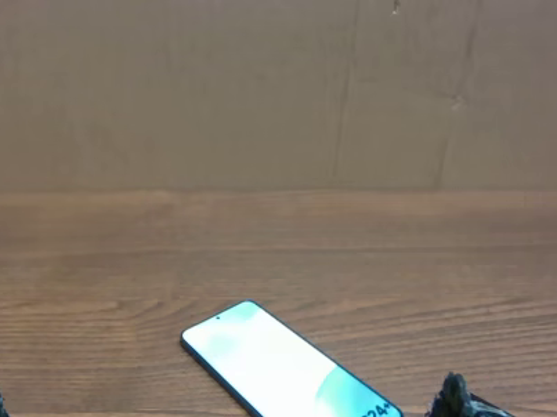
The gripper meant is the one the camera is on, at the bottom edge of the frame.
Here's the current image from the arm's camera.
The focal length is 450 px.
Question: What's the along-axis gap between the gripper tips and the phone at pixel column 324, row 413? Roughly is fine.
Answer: 14 centimetres

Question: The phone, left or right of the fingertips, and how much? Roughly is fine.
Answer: Right by 6 centimetres

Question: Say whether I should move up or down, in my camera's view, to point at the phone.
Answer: Down

